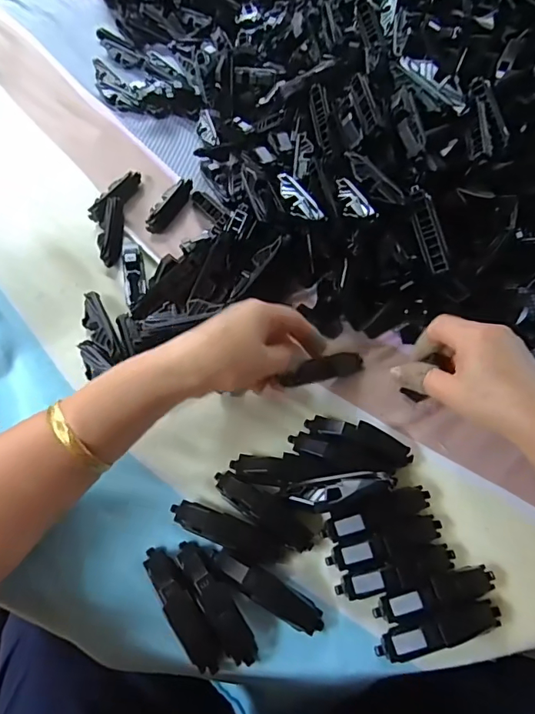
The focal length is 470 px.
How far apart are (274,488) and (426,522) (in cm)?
10.8

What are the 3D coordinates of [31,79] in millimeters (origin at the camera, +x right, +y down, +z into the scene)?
(-309, -362, 617)

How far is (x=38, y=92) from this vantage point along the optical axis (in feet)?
1.97

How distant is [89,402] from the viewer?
0.29 meters

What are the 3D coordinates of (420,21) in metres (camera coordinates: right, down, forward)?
(0.152, -0.331, 0.468)

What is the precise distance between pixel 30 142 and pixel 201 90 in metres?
0.21

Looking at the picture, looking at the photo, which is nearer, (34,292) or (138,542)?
(138,542)

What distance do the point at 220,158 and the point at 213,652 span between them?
0.47 meters

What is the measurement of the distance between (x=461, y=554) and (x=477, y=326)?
158mm

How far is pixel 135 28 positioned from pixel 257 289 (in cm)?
50.2

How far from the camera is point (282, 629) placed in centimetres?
30.0

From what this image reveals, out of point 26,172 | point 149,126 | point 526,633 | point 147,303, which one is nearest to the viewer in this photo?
point 526,633

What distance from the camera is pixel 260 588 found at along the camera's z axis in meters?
0.30

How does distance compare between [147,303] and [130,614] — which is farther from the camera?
[147,303]

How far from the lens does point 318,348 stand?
369 millimetres

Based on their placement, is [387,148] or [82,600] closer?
[82,600]

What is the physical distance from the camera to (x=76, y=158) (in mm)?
541

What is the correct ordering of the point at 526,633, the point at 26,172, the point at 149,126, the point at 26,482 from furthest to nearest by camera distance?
1. the point at 149,126
2. the point at 26,172
3. the point at 526,633
4. the point at 26,482

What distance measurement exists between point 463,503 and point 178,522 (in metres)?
0.20

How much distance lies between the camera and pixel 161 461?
35.3 centimetres

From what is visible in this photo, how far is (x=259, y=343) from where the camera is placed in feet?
1.03

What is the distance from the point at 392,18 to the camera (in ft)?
1.62

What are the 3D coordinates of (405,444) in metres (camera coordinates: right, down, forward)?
(0.106, 0.067, 0.362)
